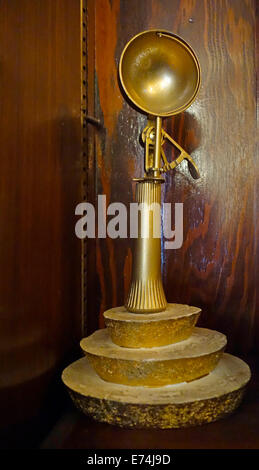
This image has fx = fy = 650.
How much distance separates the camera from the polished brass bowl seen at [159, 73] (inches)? Approx. 18.7 in.
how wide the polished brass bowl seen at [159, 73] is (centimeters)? Approx. 6.4 cm.
